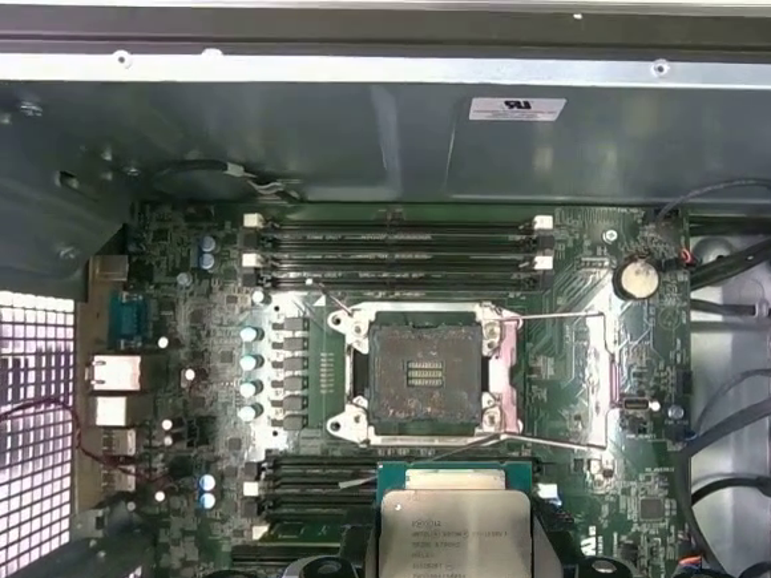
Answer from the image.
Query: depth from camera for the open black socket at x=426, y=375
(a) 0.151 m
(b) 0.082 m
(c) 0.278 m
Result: c
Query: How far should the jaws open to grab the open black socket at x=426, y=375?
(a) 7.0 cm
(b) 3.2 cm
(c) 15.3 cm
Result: a
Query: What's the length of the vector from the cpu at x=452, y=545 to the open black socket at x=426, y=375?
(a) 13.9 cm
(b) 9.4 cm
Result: a
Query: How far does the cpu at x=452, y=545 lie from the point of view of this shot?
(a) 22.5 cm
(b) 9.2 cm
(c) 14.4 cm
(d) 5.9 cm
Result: c
